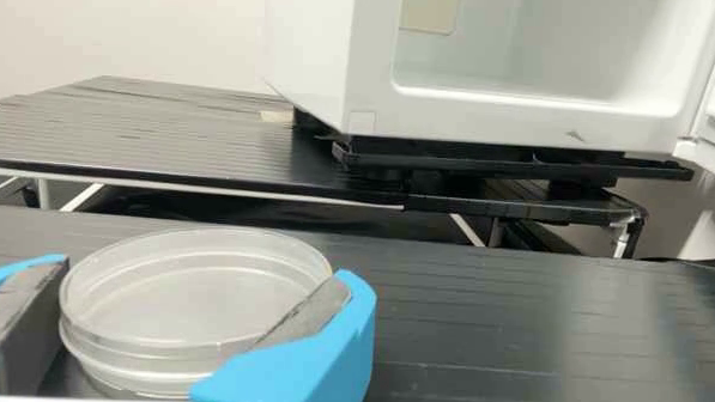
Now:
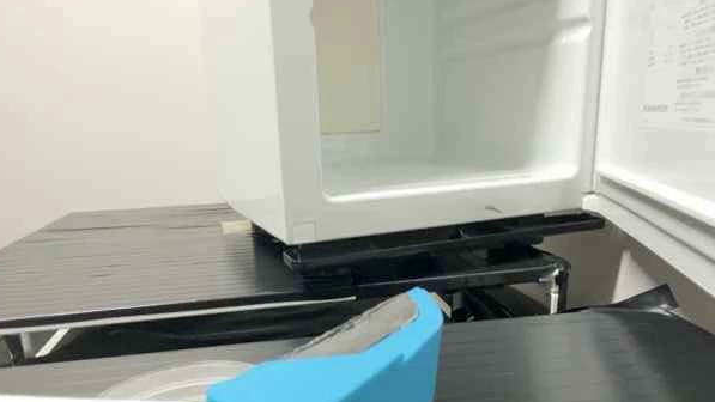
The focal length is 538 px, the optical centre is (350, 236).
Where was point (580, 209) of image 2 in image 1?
[668, 156]
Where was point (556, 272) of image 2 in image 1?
[631, 219]
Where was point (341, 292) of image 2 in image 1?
[389, 198]
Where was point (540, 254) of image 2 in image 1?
[611, 197]
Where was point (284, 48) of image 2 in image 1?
out of view
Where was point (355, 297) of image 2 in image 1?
[402, 206]
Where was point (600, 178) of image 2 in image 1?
[708, 122]
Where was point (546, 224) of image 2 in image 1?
[626, 165]
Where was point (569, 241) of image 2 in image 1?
[641, 189]
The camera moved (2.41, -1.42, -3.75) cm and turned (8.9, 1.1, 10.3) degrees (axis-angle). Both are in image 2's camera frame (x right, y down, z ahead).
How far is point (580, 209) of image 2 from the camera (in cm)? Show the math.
Match in image 1: (668, 156)
Lens distortion: small
Corrected for the turn = (668, 156) rotated by (-8.9, -1.1, -10.3) degrees = (637, 187)
Shift in x = 637 - 580 = 57 px
Pixels from centre = 637 - 350 = 287 px
Depth = (focal length · move right - pixels from centre · move ahead) / shift = (538 · 2.41 - 287 · (-3.75)) / 57 = (1296.58 - (-1076.25)) / 57 = 2372.83 / 57 = 41.6 cm
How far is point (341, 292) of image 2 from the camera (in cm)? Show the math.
Match in image 1: (389, 198)
Lens distortion: small
Corrected for the turn = (389, 198) rotated by (-8.9, -1.1, -10.3) degrees = (379, 276)
Shift in x = 379 - 341 = 38 px
Pixels from centre = 379 - 350 = 29 px
Depth = (focal length · move right - pixels from centre · move ahead) / shift = (538 · 2.41 - 29 · (-3.75)) / 38 = (1296.58 - (-108.75)) / 38 = 1405.33 / 38 = 37.0 cm
